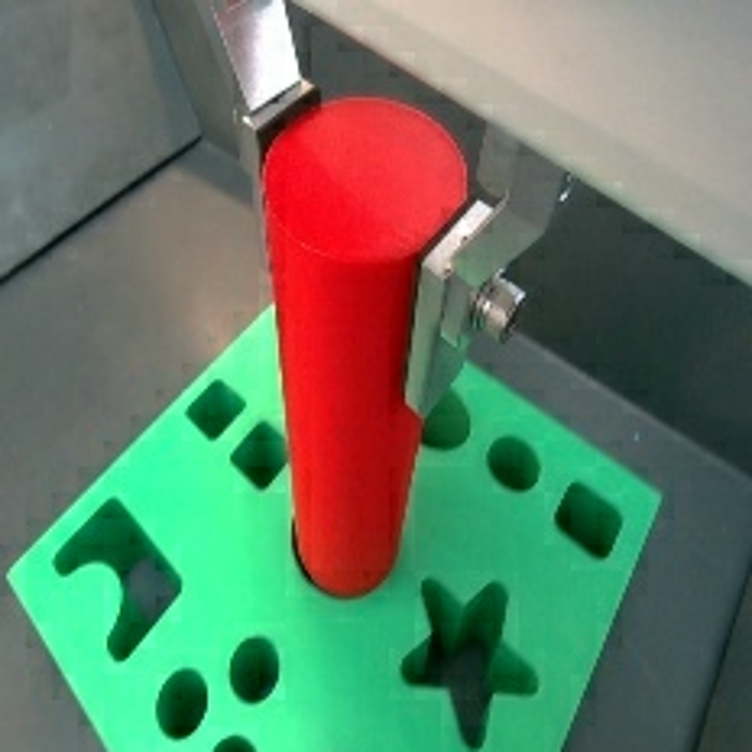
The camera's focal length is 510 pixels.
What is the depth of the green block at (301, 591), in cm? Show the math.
Actual size ≈ 24.5 cm
Edge pixels: (78, 501), (580, 704)
Size in the image = √((580 − 78)² + (704 − 501)²) = 541 px
Distance = focal length × actual size / size in the image = 510 × 24.5 / 541 = 23.1 cm
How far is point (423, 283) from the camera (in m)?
0.112
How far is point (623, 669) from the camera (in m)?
0.252
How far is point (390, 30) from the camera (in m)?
0.081
